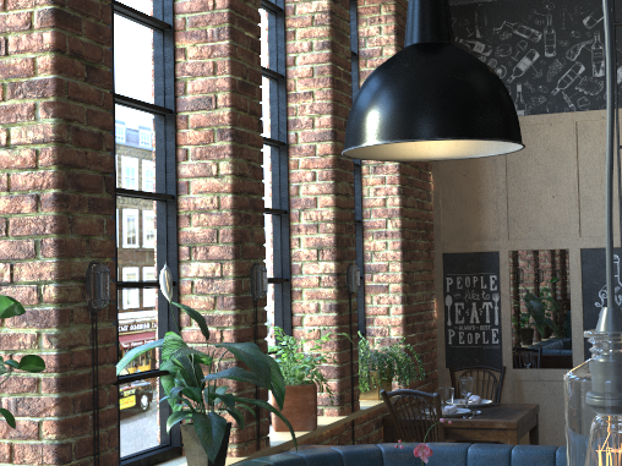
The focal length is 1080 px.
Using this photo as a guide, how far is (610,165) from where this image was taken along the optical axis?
854mm

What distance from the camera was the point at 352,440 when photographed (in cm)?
545

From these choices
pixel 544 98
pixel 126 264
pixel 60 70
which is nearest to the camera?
pixel 60 70

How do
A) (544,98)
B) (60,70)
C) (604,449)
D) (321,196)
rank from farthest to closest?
(544,98) → (321,196) → (60,70) → (604,449)

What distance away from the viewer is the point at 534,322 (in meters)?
6.98

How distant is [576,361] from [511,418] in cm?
129

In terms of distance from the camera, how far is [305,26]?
17.8 ft

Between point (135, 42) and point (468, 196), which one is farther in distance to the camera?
point (468, 196)

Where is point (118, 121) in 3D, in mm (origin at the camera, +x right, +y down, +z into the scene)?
(-710, -410, 3959)

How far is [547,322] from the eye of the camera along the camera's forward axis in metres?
6.95

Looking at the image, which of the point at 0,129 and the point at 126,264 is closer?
the point at 0,129

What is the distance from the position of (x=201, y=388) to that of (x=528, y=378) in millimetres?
3627

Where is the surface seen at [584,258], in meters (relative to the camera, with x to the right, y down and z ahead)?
(1.74, 0.16, 6.88)

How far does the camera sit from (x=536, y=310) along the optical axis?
6.98 meters

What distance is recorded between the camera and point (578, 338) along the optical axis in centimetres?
687

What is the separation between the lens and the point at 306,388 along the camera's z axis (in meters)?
4.84

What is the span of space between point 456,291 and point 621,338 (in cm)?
637

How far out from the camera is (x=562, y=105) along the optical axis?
698cm

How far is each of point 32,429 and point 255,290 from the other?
1.40 meters

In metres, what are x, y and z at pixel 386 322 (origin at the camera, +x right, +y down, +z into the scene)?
(0.45, 0.54, 6.49)

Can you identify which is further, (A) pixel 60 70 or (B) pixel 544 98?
(B) pixel 544 98

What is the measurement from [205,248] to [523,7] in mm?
3705

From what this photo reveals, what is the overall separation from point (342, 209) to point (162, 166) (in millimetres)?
1423
